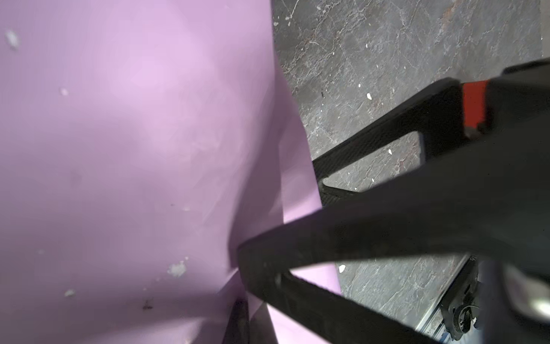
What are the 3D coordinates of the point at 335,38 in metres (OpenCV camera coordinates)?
(0.044, -0.095, 0.199)

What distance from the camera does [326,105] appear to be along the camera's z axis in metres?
0.201

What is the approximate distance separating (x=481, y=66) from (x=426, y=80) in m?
0.117

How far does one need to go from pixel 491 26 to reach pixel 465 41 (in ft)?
0.210

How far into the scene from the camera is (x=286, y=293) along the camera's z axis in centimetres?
7.1

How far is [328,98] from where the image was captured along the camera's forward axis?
202 mm

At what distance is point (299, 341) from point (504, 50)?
0.440m

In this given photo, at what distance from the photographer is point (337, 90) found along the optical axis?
0.206 metres

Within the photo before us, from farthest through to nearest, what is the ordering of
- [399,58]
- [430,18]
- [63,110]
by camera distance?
[430,18] → [399,58] → [63,110]

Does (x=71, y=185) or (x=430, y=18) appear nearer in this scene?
(x=71, y=185)

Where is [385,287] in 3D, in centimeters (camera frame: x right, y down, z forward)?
(11.1, 11.1, 27.1)

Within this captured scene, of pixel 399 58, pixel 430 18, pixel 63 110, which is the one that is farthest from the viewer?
pixel 430 18

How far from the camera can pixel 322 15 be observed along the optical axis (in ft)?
0.624

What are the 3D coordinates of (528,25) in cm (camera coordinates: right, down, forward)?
(35.4, -19.2, 39.5)

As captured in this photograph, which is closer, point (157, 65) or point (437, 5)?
point (157, 65)

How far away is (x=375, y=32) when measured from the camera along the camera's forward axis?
0.732 feet

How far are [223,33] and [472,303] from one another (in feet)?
1.473

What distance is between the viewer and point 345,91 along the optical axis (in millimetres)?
211

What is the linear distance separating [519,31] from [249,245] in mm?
496

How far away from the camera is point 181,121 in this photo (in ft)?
0.179

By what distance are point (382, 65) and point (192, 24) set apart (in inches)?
8.61

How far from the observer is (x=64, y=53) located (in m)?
0.043
